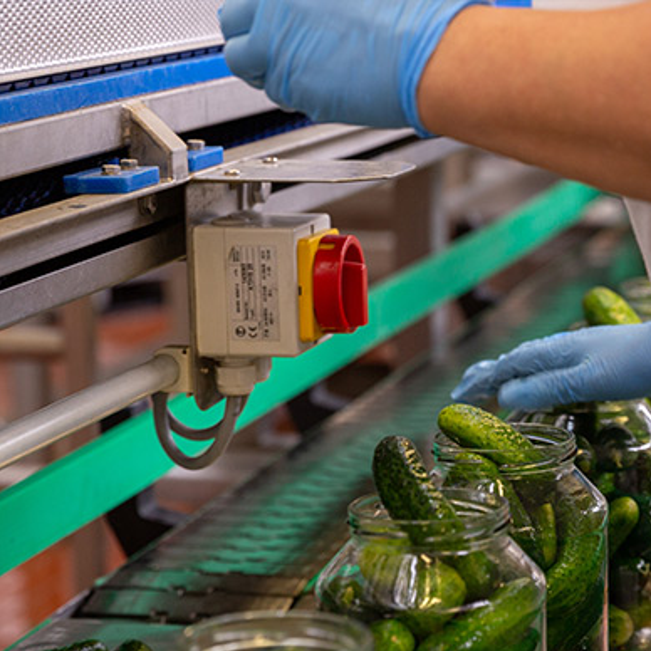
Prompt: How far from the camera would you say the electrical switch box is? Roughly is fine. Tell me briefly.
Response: 151 centimetres from the camera.

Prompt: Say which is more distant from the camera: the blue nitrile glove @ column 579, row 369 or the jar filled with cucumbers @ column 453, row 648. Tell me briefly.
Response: It's the blue nitrile glove.

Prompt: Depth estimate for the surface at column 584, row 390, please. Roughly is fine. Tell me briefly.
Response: Maybe 168 centimetres.

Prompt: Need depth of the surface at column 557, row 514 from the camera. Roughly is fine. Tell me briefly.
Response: Somewhere near 149 centimetres.

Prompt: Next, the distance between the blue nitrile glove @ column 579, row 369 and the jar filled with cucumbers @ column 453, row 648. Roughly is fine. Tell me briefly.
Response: My estimate is 43 centimetres.

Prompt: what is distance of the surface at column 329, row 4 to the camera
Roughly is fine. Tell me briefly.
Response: Maybe 132 centimetres.

